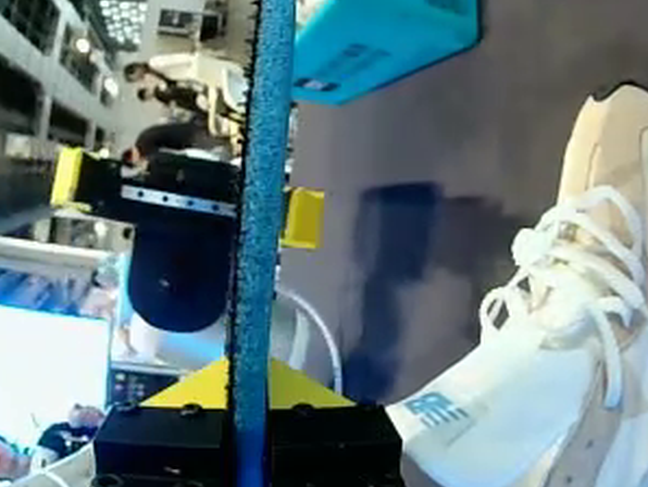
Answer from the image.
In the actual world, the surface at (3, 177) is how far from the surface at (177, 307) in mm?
7826
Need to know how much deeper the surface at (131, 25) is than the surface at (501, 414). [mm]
6251
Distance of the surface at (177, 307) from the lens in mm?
262
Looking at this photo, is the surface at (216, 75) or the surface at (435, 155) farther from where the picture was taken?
surface at (216, 75)
